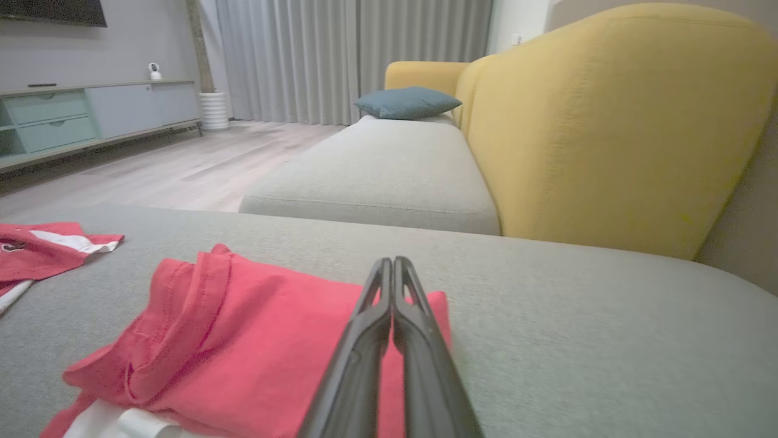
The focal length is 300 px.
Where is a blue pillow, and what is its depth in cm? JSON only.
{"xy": [414, 102], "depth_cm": 156.9}
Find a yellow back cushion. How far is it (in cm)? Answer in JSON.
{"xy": [620, 110], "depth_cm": 40.1}
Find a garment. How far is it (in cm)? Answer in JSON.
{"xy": [214, 362], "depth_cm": 16.5}
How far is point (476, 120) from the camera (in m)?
1.208
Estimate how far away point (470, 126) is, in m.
1.401
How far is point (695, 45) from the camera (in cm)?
35.9
